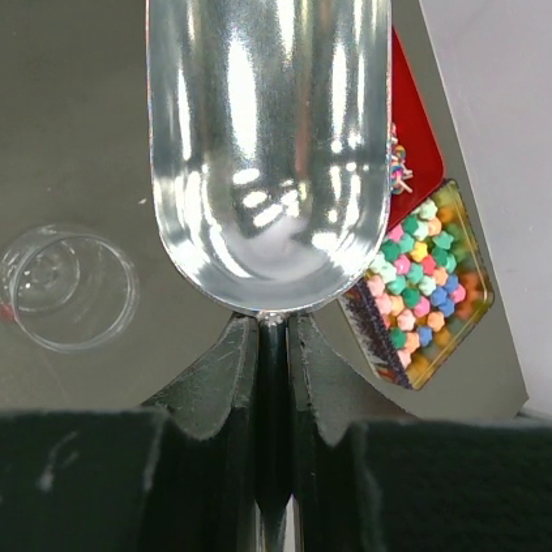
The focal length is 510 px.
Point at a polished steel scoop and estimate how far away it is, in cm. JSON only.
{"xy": [269, 20], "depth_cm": 11.7}
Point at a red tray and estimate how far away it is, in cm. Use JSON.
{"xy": [426, 163], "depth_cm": 54.2}
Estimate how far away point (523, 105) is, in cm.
56.0
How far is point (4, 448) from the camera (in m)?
0.032
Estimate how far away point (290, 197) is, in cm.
12.2
